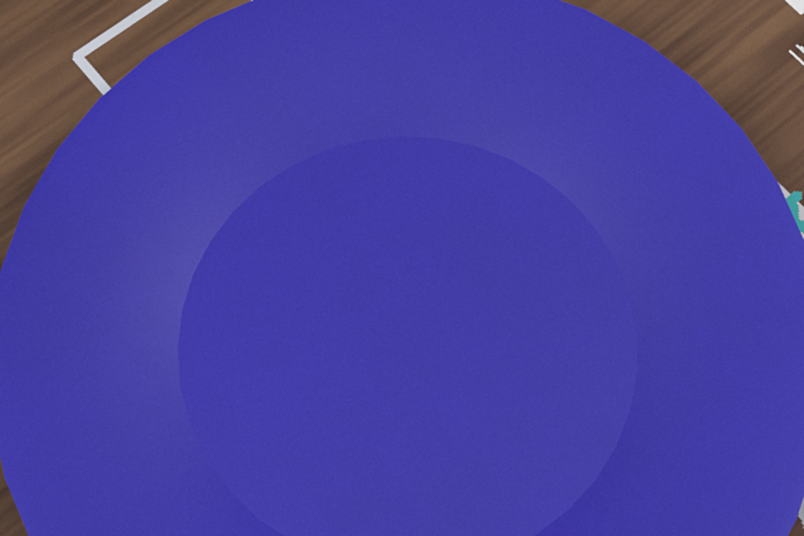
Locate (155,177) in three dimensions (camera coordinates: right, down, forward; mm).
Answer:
(-57, -21, 333)

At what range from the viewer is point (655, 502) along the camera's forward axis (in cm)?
30.6

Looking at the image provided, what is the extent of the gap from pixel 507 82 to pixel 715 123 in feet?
0.162

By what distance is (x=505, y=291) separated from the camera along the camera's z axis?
0.330 meters

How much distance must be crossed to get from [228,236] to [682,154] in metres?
0.106

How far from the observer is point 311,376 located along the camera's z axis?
0.322m

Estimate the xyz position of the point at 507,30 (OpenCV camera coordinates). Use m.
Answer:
(0.025, -0.057, 0.346)

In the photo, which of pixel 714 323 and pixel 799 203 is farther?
pixel 799 203

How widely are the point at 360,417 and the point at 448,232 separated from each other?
4.9cm

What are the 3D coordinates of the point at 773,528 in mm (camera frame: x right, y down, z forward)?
(77, 54, 299)

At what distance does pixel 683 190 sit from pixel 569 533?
8.3 centimetres

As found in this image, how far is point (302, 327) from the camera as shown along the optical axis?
326mm

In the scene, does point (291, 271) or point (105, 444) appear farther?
point (291, 271)

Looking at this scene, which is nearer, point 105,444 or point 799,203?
point 105,444

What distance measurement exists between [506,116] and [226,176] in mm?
67

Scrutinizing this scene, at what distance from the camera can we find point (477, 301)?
12.95 inches

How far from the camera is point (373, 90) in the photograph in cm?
34.4

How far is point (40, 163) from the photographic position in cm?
34.6

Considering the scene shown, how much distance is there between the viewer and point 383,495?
31.2 centimetres

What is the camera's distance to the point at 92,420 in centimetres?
31.1

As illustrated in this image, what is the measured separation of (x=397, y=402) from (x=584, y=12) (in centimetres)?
10.4
